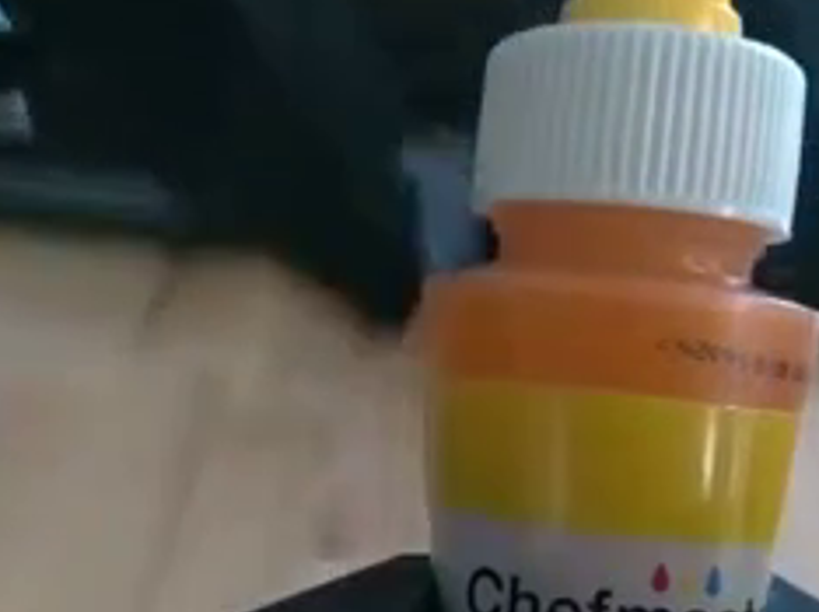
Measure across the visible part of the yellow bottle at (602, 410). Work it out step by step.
Physical span ~ 2.9 cm
Edge pixels: (432, 405), (800, 417)
Span in the image = sqrt((800 - 432)**2 + (417 - 405)**2) = 368 px
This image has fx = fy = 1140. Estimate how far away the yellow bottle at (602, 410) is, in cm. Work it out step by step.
Distance = focal length * physical span / span in the image = 1140 * 2.9 / 368 = 9.0 cm
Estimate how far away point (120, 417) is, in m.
0.438
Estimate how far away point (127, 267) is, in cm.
51.4
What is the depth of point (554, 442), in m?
0.084
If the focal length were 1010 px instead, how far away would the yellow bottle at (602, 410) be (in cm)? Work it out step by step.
Distance = focal length * physical span / span in the image = 1010 * 2.9 / 368 = 8.0 cm
